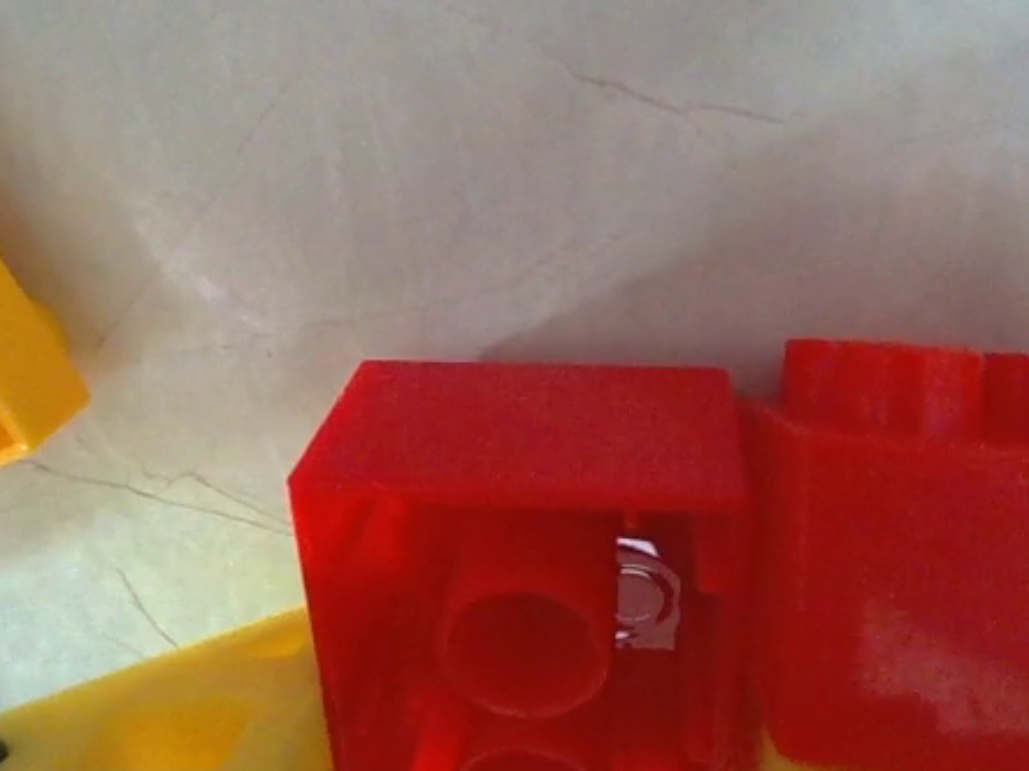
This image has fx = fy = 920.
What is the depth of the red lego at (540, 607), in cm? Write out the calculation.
Physical span ~ 3.1 cm
Edge pixels: (312, 607), (739, 607)
Apparent span = 739 - 312 = 427 px
Depth = focal length * physical span / apparent span = 920 * 3.1 / 427 = 6.7 cm
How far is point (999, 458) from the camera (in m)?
0.051
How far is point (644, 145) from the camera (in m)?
0.075
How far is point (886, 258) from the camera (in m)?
0.077
